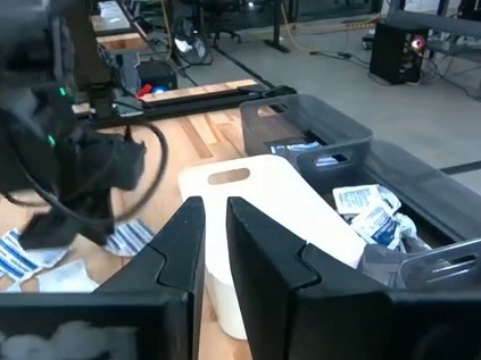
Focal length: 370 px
(1) I'd like to know the width of the dark computer tower located at (400,41). (in feet) Leave out the unit.
Solution: 1.3
(2) Quick one: the dark computer tower located at (400,41) or the white packet located at (65,279), which is farther out from the camera?
Solution: dark computer tower
